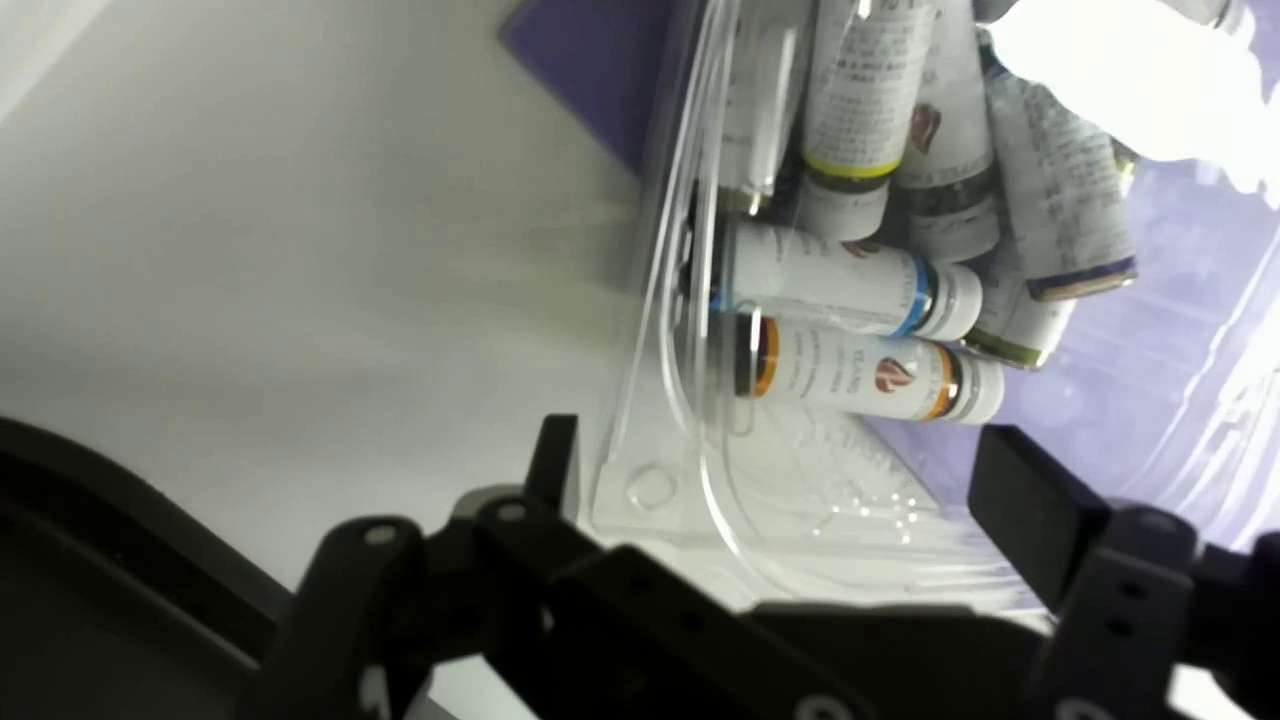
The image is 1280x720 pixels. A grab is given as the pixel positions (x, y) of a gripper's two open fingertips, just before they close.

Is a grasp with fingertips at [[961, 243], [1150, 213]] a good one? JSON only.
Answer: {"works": true}

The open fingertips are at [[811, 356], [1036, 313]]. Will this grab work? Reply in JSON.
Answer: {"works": false, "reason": "finger_hits_object"}

